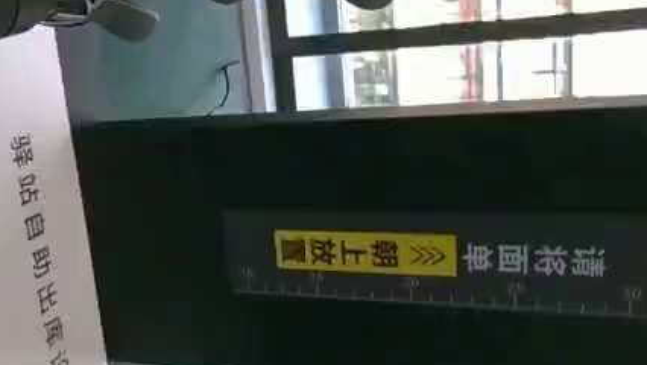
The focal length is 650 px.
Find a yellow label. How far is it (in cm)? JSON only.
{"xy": [368, 253], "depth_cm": 28.5}
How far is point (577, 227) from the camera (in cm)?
25.0
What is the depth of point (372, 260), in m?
0.285
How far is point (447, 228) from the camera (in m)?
0.269
